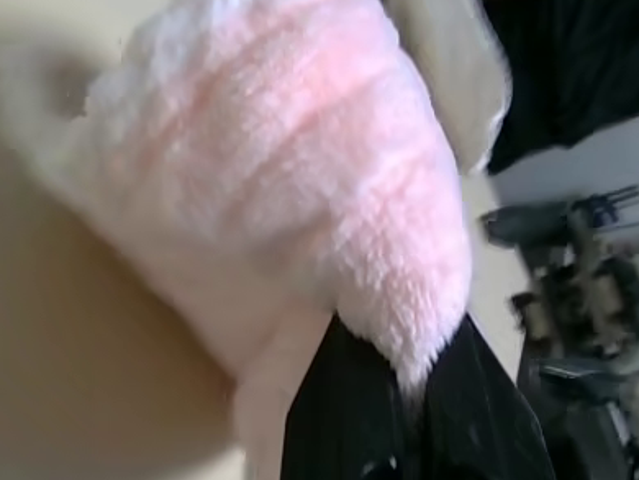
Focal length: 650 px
Prompt: Looking at this photo, would you say the point at column 20, row 156 is nearer to the camera than the point at column 556, row 221?
Response: yes

Prompt: Out of the point at column 611, row 99 and the point at column 20, row 277, which is closer in?
Response: point at column 20, row 277

Prompt: what is distance of the point at column 595, row 25 to the camera
Measure in millimetres.
Response: 981

Prompt: What distance separates the point at column 143, row 428 from the camera? Measure in millimetres.
Response: 187

Prompt: camera to the point at column 10, row 131 distance pls
Measure in millimetres.
Response: 184

Prompt: Kindly provide the distance between the point at column 10, row 131 and the point at column 20, row 156. Measure in millimetres.
Response: 8

